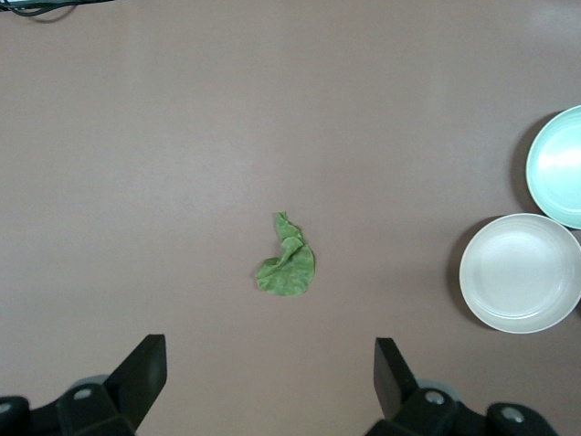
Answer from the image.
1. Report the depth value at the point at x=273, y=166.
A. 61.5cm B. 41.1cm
A
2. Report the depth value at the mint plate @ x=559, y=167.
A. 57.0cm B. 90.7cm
A
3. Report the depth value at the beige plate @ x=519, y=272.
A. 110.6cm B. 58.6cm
B
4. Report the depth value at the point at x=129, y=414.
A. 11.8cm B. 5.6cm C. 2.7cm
A
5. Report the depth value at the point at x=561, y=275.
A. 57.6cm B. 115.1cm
A
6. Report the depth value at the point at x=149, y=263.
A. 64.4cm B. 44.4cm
A
